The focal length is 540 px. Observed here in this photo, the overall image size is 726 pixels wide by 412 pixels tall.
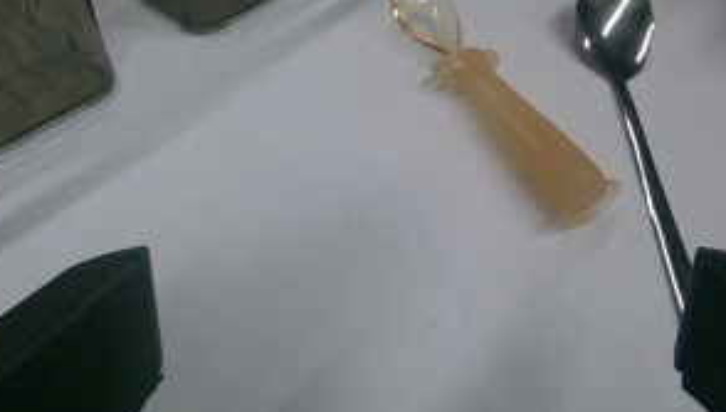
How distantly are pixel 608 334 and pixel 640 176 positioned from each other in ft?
0.23

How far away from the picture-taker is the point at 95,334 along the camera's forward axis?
71 mm

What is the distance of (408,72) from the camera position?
0.21m

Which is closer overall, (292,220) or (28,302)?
(28,302)

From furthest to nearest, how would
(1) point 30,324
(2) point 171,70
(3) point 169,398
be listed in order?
(2) point 171,70 > (3) point 169,398 > (1) point 30,324

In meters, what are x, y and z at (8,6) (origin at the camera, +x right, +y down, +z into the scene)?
(-0.094, -0.053, 0.145)

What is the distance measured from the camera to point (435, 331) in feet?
0.47

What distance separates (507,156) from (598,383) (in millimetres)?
82

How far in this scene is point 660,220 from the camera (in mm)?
177

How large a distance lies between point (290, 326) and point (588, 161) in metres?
0.10

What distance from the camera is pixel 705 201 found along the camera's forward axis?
18.5cm

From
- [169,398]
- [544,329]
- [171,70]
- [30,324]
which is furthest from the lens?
[171,70]

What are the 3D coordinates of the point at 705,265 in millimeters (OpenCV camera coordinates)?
(48, 8, 75)

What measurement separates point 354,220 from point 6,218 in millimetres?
100

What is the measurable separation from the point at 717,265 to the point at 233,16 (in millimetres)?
197

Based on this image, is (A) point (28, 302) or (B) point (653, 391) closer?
(A) point (28, 302)

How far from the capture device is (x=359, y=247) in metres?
0.16

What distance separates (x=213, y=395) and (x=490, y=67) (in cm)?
15.0

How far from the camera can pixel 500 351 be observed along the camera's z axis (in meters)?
0.14

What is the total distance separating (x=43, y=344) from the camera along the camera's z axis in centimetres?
6.1

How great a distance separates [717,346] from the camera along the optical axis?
2.84 inches

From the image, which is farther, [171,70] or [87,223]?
[171,70]

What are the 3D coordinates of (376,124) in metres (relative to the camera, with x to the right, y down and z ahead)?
(0.005, -0.029, 0.192)
